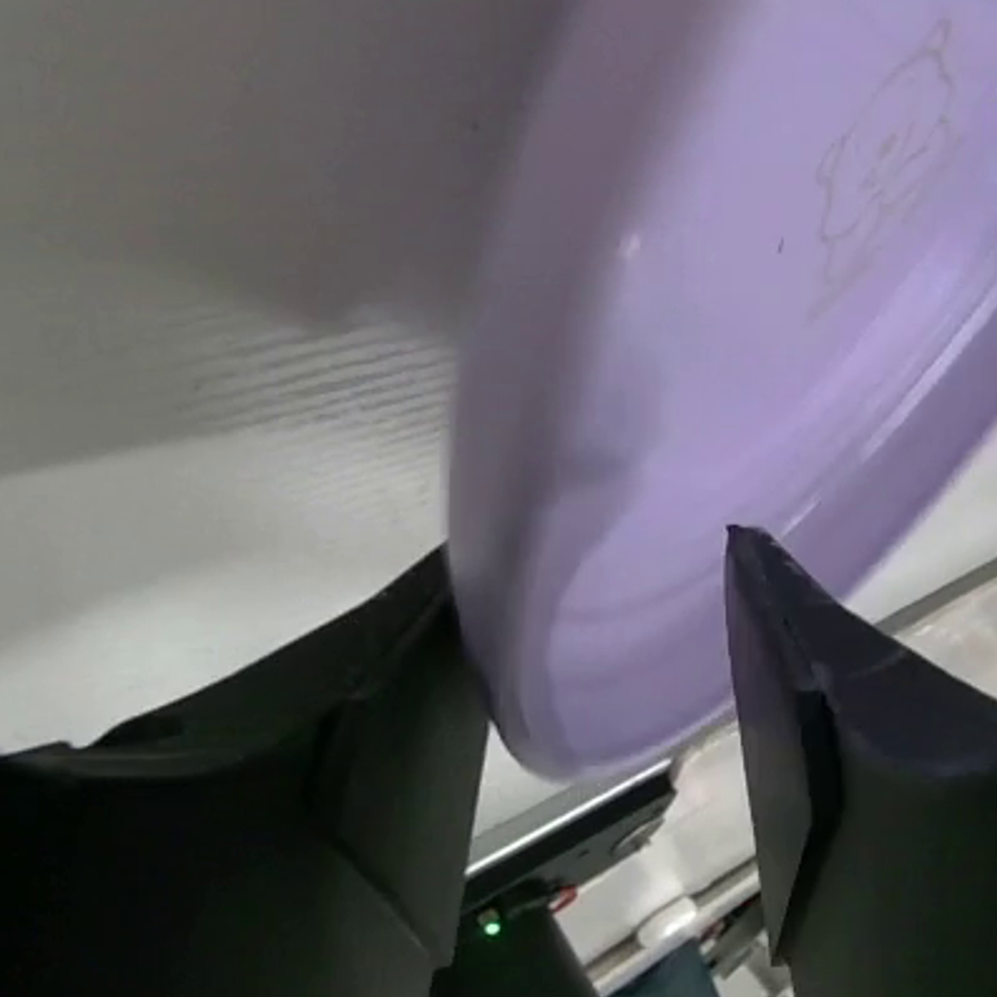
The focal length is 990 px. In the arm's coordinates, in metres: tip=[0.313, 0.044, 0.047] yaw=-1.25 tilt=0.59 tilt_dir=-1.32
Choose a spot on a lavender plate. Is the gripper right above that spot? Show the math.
Lavender plate: at (882, 74)
Spot straight below the gripper: (503, 404)
Error right in the picture ≈ 0.069 m
Error up in the picture ≈ 0.041 m
Picture right, in the arm's axes = (cos(yaw), sin(yaw)) = (cos(-1.25), sin(-1.25)) = (0.315, -0.949)
Picture up, in the arm's axes = (-sin(yaw), cos(yaw)) = (0.949, 0.315)
Move = error right · picture right + error up · picture up = 0.069 · (0.315, -0.949) + 0.041 · (0.949, 0.315) = (0.061, -0.053) m
New position = tip + move = (0.313, 0.044) + (0.061, -0.053) = (0.374, -0.009) m
Distance to move = √(0.061² + (-0.053)²) = 0.081 m
Lined up (within 0.02 m)? 0.081 ≥ 0.02, so no
